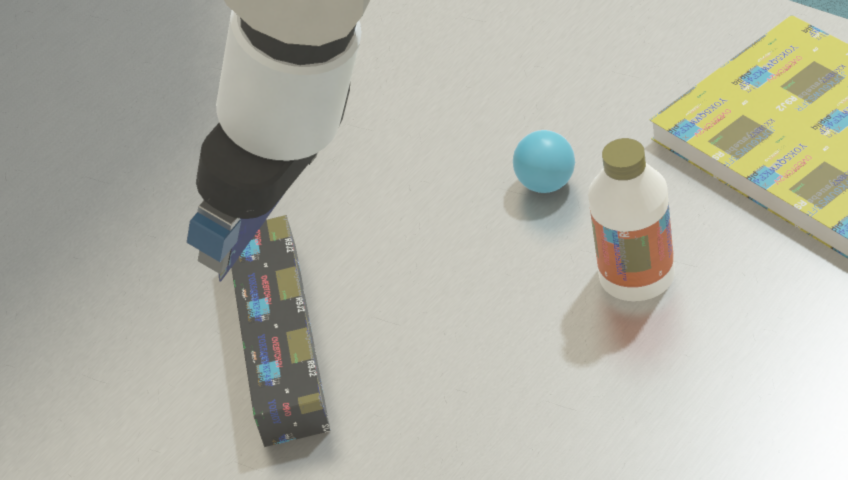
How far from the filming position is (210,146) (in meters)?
1.048

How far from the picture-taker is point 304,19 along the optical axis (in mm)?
939

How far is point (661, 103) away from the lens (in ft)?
5.012

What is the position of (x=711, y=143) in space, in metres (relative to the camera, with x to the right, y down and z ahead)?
(0.223, -0.075, 1.454)

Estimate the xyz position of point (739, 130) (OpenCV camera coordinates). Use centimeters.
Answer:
(24.6, -8.5, 145.9)

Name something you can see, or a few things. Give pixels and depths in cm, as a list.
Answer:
- ball (543, 161): 144.1 cm

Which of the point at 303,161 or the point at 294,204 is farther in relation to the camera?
the point at 294,204

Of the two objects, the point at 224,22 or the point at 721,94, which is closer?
the point at 721,94

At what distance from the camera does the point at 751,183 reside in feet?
4.670

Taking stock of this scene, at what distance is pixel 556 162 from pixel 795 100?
199 mm

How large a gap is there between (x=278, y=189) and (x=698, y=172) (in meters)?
0.504

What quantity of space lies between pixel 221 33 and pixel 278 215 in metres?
0.254

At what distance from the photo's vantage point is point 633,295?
54.16 inches

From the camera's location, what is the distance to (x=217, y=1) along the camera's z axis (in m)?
1.721

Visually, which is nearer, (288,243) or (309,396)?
(309,396)

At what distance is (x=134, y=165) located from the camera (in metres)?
1.577

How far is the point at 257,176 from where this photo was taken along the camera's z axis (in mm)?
1042

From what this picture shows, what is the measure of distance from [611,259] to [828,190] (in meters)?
0.179
